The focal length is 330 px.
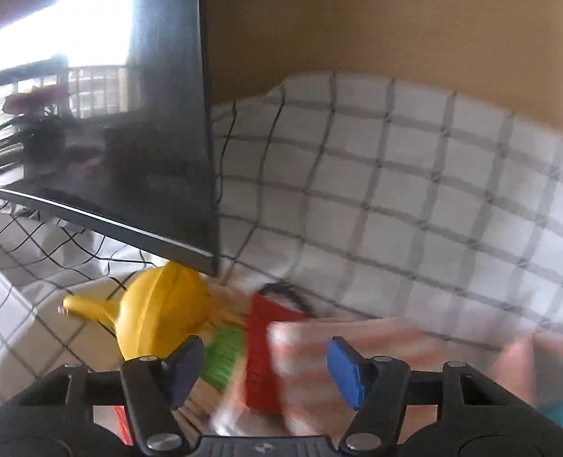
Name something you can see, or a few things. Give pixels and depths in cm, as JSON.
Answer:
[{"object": "striped pink cloth pouch", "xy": [304, 369], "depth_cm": 17.5}, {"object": "dark screen", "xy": [87, 139], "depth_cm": 23.4}, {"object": "red packet", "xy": [263, 356], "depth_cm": 18.0}]

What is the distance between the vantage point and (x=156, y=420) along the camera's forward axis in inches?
2.32

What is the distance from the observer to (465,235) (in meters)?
0.25

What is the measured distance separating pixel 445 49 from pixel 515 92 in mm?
64

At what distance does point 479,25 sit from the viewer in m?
0.20

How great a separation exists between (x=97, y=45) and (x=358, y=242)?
0.25m

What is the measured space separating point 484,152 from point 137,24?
263 mm

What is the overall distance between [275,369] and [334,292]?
100 millimetres

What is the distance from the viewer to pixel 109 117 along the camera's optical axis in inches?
8.52

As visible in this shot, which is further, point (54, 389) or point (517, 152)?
point (517, 152)

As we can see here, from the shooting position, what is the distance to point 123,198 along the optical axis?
9.44 inches

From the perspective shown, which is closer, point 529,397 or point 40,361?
point 529,397

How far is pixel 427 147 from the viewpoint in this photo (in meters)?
0.25

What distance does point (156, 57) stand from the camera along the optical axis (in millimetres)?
181

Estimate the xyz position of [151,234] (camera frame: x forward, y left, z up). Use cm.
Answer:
(23.9, 9.5, -0.3)

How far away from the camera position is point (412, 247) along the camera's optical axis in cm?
25.4

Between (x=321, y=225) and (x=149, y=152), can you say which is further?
(x=321, y=225)

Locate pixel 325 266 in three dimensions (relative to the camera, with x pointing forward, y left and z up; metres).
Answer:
(0.268, -0.035, -0.030)
